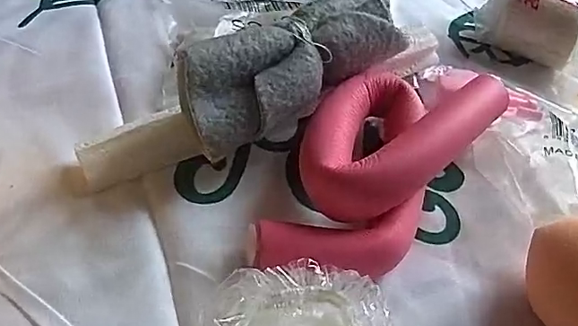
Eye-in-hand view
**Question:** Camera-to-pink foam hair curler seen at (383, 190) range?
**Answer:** 14.0 cm

